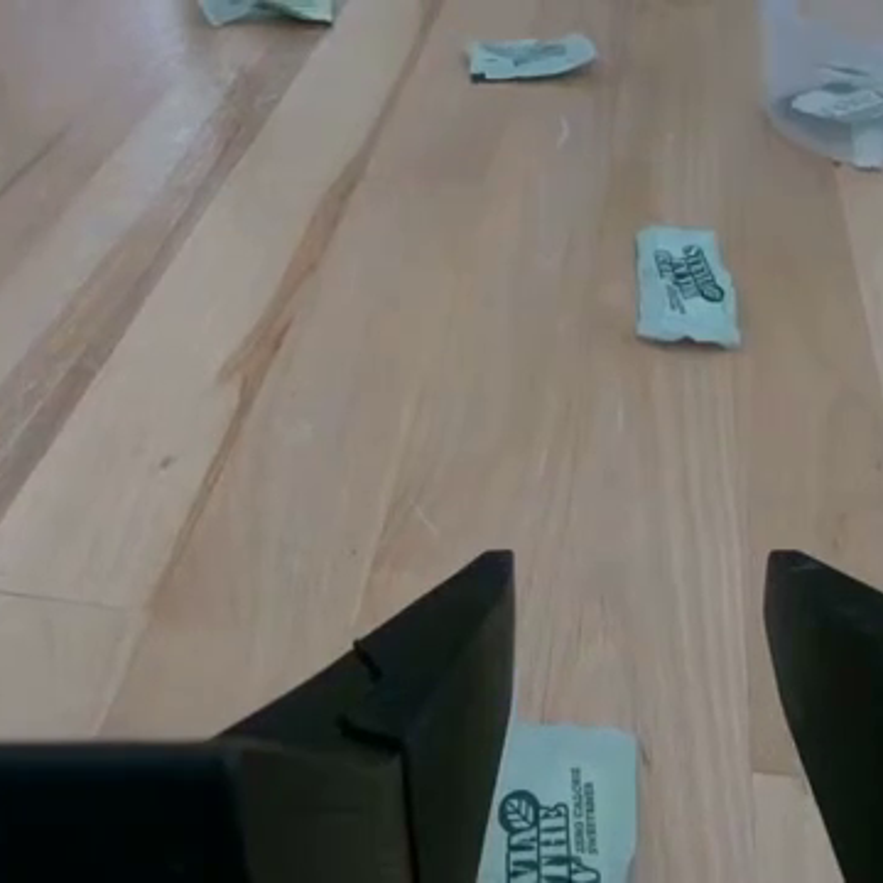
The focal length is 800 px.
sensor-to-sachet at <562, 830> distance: 16.8 centimeters
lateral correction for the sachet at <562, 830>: 1.0 centimeters to the left
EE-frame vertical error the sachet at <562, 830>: 7.9 centimeters down
